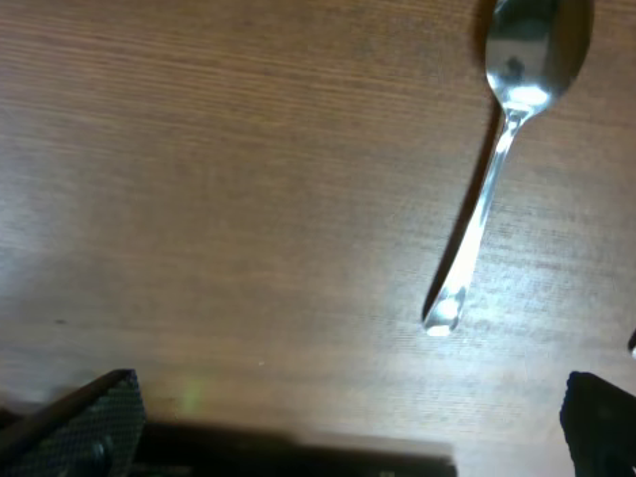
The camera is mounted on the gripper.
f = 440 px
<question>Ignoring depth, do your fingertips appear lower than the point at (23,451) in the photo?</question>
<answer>no</answer>
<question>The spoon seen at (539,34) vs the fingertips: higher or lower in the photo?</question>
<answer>higher</answer>
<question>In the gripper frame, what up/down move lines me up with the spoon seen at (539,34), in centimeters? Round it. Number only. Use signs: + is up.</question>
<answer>+7</answer>
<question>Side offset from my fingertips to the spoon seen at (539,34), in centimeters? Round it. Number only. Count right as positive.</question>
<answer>+8</answer>
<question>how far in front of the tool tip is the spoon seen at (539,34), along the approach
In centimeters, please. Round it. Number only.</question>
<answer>12</answer>
